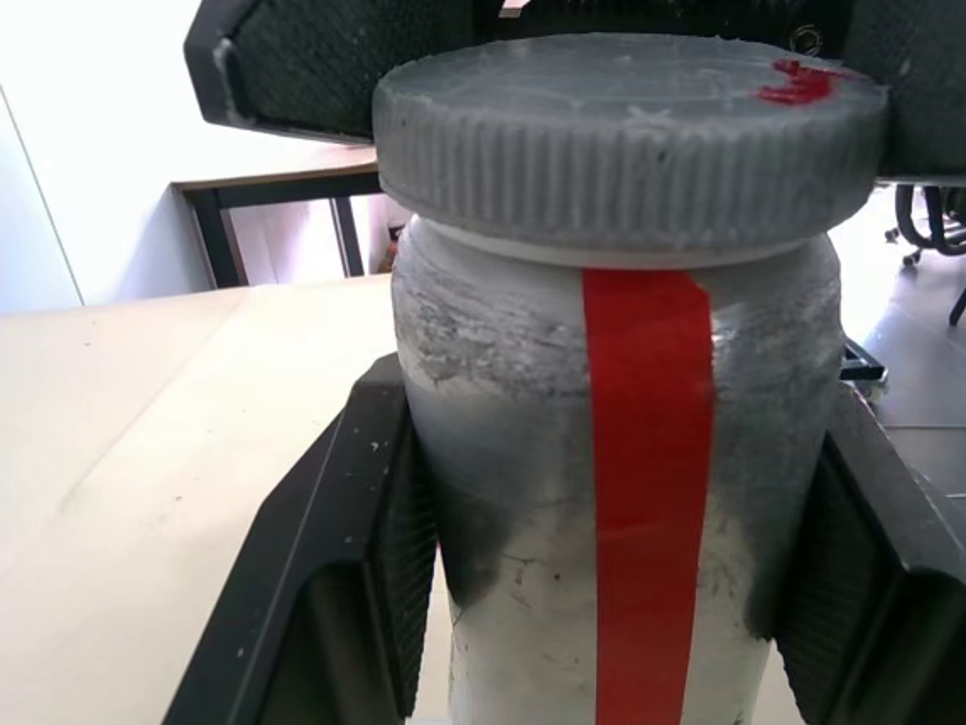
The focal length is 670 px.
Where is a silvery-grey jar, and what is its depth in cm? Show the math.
Position in the image: (505, 506)
Opposite edges: (404, 379), (838, 379)
Size in pixels = 838 - 404 = 434 px
Physical size ~ 4.3 cm
Depth = focal length * physical size / size in pixels = 670 * 4.3 / 434 = 6.6 cm
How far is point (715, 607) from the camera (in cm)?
6.8
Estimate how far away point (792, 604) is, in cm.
7.4
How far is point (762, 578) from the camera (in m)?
0.069
